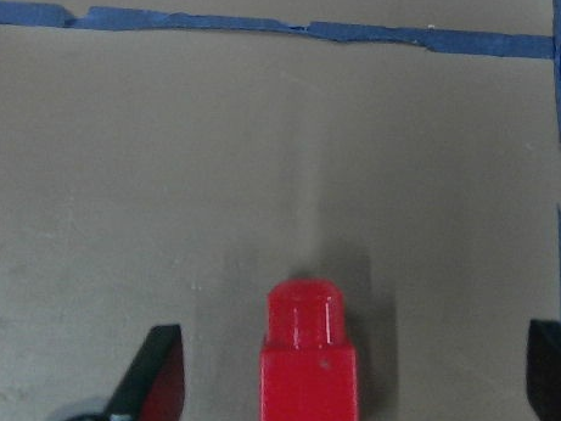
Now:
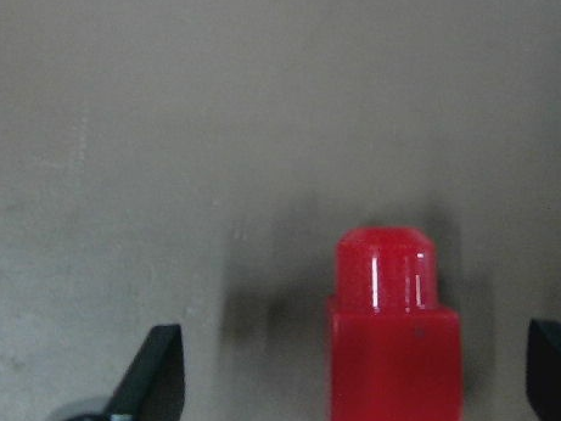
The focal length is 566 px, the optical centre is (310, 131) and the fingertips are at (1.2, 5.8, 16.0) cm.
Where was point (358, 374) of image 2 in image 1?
[282, 396]
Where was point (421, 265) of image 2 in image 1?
[331, 311]
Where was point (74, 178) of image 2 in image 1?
[64, 245]
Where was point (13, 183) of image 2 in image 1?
[16, 250]
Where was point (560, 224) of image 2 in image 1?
[449, 268]
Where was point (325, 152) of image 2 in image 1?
[262, 218]
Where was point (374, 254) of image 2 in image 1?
[295, 304]
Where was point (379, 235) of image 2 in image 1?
[299, 288]
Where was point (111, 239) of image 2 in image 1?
[94, 292]
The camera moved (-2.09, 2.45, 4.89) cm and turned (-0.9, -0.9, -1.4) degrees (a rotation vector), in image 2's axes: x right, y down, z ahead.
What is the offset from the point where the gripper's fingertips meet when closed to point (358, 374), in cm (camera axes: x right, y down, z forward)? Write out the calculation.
Same point in image 1: (282, 396)
Lens distortion: small
Corrected for the turn = (282, 396) rotated by (0.9, 0.9, 1.4) degrees = (285, 384)
Shift in x = 285 - 358 = -73 px
Pixels from centre = 285 - 310 = -25 px
Depth = (focal length × move right - pixels from centre × move ahead) / shift = (566 × (-2.09) - (-25) × 4.89) / (-73) = (-1182.94 - (-122.25)) / (-73) = -1060.69 / (-73) = 14.5 cm
Right of the camera = (x - centre x) × depth / focal length = (358 - 310) × 14.5 / 566 = 1.2 cm
Down from the camera = (y - centre y) × depth / focal length = (374 - 131) × 14.5 / 566 = 6.2 cm
Offset = (right, down, depth) - fingertips = (1.2, 6.2, 14.5) - (1.2, 5.8, 16.0) = (0.0, 0.4, -1.5) cm
Between the fingers? yes
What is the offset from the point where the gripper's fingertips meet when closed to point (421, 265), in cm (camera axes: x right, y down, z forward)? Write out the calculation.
Same point in image 1: (331, 311)
Lens distortion: small
Corrected for the turn = (331, 311) rotated by (0.9, 0.9, 1.4) degrees = (336, 302)
Shift in x = 336 - 421 = -85 px
Pixels from centre = 336 - 310 = 26 px
Depth = (focal length × move right - pixels from centre × move ahead) / shift = (566 × (-2.09) - 26 × 4.89) / (-85) = (-1182.94 - 127.14) / (-85) = -1310.08 / (-85) = 15.4 cm
Right of the camera = (x - centre x) × depth / focal length = (421 - 310) × 15.4 / 566 = 3.0 cm
Down from the camera = (y - centre y) × depth / focal length = (265 - 131) × 15.4 / 566 = 3.6 cm
Offset = (right, down, depth) - fingertips = (3.0, 3.6, 15.4) - (1.2, 5.8, 16.0) = (1.8, -2.2, -0.6) cm
Between the fingers? no
